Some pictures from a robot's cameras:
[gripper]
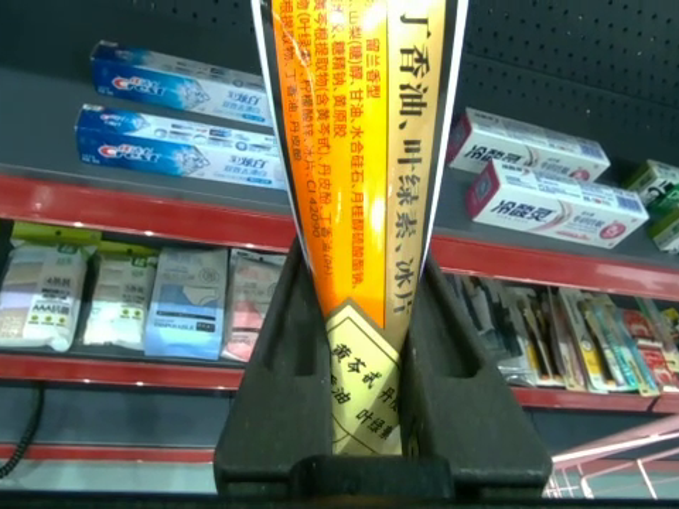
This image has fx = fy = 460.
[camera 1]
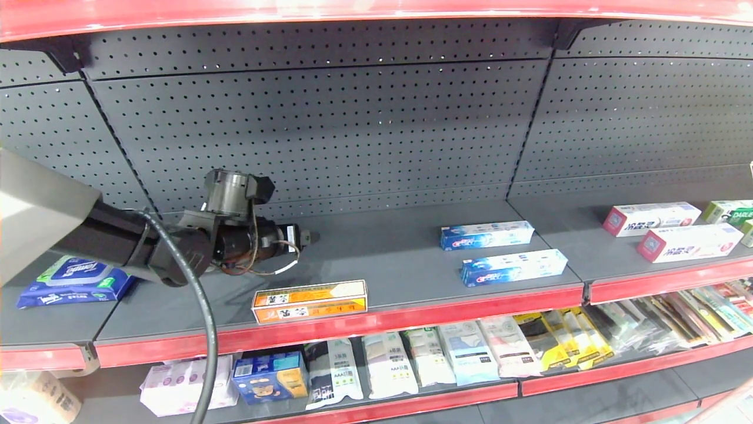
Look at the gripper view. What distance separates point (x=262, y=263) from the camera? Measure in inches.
It's 33.8 inches away.
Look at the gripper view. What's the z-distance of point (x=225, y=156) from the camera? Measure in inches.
Its depth is about 16.8 inches.
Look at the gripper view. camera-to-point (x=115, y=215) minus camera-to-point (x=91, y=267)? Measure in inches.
That's about -14.6 inches.
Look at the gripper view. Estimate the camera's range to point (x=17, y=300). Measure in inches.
27.6 inches or so.
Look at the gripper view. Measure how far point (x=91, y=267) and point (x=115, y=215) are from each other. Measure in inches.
Straight line: 17.2 inches.
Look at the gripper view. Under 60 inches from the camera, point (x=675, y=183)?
Yes.
